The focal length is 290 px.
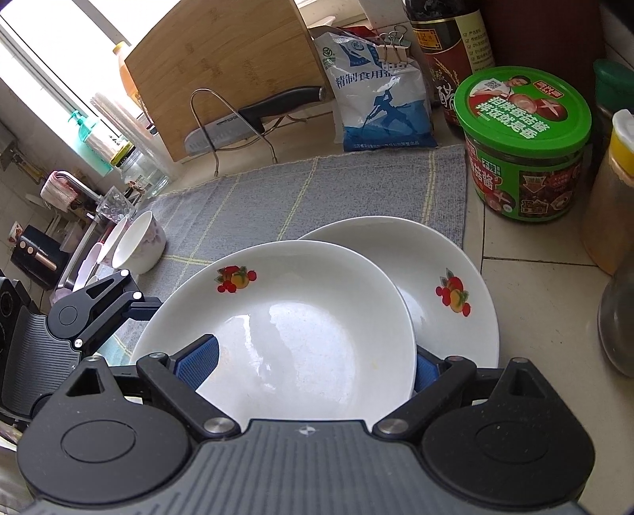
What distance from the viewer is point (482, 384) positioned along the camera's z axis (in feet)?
0.253

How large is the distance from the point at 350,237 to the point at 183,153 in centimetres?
43.8

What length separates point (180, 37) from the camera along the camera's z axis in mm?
315

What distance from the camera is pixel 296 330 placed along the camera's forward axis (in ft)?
0.575

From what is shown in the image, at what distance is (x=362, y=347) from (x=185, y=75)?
18.44 inches

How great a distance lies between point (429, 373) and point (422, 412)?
39mm

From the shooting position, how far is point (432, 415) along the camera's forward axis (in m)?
0.061

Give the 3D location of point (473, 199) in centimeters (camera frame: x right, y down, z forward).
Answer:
(13.7, -6.0, 21.0)

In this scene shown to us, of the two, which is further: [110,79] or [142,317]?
[110,79]

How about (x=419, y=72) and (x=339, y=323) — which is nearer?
(x=339, y=323)

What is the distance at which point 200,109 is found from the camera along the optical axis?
1.309ft

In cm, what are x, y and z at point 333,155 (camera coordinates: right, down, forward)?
(3.1, -14.1, 33.7)

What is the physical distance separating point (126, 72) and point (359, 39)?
0.527 meters

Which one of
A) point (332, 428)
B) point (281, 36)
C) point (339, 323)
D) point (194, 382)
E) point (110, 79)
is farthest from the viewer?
point (110, 79)

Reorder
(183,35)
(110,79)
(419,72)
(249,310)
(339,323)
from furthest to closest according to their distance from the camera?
(110,79) → (183,35) → (419,72) → (249,310) → (339,323)

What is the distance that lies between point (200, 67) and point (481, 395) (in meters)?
0.490

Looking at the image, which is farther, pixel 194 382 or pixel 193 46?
pixel 193 46

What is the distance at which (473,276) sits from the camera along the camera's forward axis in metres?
0.140

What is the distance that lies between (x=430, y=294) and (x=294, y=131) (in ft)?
1.189

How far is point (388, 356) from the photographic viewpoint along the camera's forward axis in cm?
12.5

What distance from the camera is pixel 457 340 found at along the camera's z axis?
5.80 inches

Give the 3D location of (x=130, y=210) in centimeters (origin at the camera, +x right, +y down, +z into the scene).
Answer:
(-45.8, -15.9, 65.9)

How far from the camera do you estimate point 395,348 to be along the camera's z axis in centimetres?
12.1
